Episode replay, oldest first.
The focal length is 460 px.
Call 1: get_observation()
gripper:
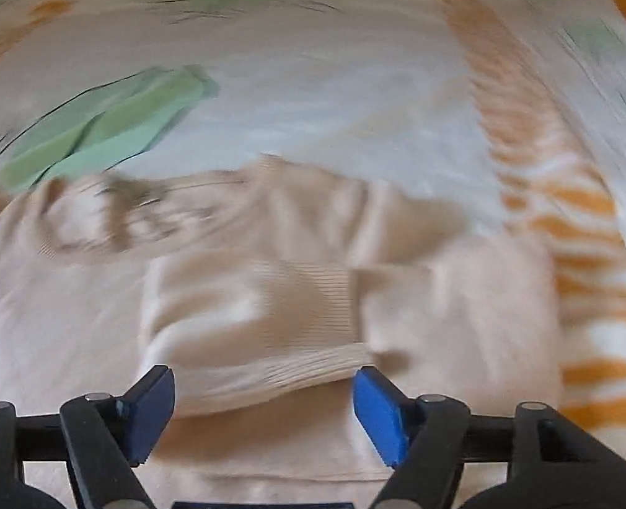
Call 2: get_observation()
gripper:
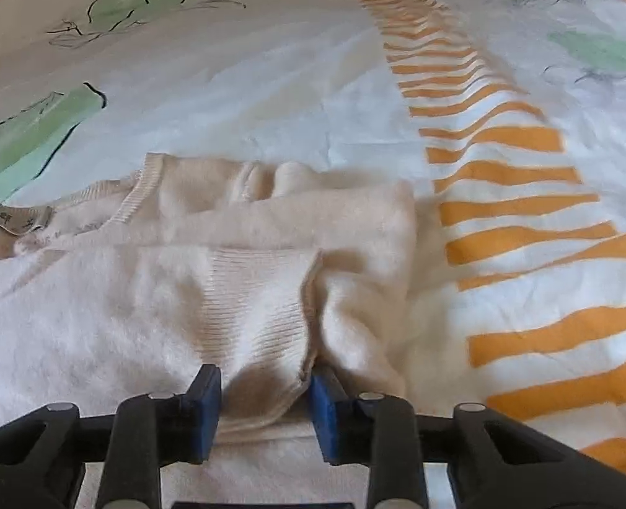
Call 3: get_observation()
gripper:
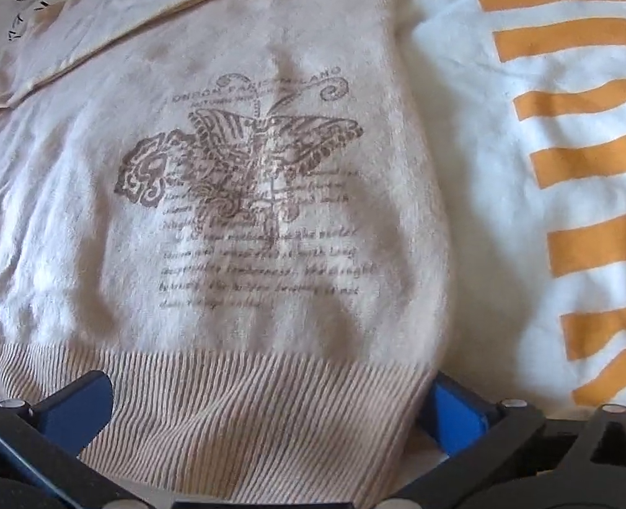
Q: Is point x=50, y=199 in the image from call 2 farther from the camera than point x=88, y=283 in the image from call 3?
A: yes
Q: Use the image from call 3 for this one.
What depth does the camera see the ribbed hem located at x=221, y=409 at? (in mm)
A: 139 millimeters
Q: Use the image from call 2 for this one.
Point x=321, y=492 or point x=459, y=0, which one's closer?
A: point x=321, y=492
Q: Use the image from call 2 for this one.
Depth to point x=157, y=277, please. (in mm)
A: 189 millimeters
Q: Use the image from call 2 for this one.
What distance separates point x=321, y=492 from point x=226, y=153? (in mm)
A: 206 millimeters
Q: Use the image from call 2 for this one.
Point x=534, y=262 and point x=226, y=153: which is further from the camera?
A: point x=226, y=153
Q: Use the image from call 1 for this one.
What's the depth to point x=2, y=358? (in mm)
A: 193 millimeters
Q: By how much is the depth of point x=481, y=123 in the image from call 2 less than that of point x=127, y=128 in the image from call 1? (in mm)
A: 93 millimeters
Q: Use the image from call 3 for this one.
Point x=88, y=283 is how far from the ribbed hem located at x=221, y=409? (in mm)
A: 89 millimeters
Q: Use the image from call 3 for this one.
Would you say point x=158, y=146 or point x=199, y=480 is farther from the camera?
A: point x=158, y=146
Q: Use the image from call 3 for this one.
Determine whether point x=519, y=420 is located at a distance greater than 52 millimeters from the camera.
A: yes
